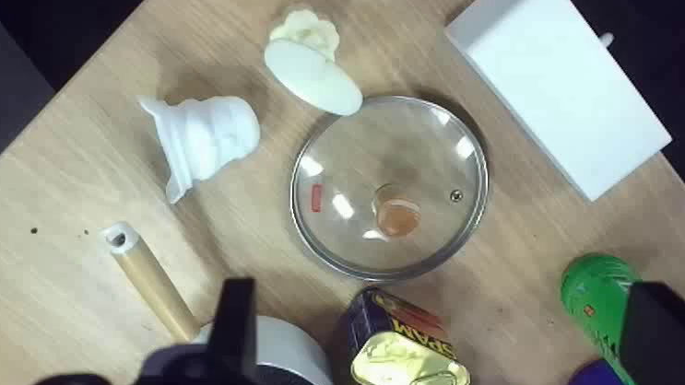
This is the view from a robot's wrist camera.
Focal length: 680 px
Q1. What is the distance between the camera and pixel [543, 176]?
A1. Maybe 58.5 cm.

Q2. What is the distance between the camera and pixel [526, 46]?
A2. Maybe 48.2 cm.

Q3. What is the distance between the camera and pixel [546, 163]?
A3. Maybe 58.1 cm.

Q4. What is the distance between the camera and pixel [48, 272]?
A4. Maybe 57.6 cm.

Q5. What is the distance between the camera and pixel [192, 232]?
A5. Maybe 57.8 cm.

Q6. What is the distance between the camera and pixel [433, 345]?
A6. Maybe 56.2 cm.

